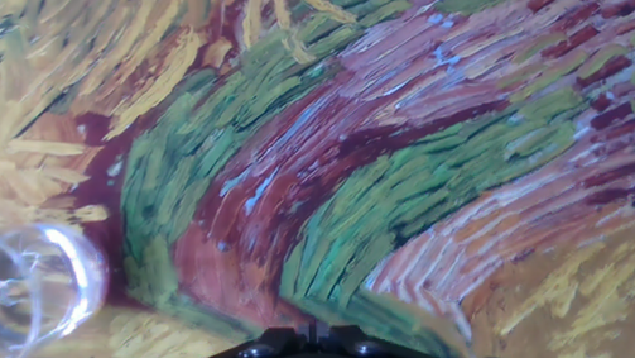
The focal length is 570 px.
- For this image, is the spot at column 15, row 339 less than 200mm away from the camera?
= no
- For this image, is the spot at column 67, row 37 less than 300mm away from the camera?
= no
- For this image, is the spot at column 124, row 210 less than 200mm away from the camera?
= no
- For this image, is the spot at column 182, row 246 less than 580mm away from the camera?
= yes
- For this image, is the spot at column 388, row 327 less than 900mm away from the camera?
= yes
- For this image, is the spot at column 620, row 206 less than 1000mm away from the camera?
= yes
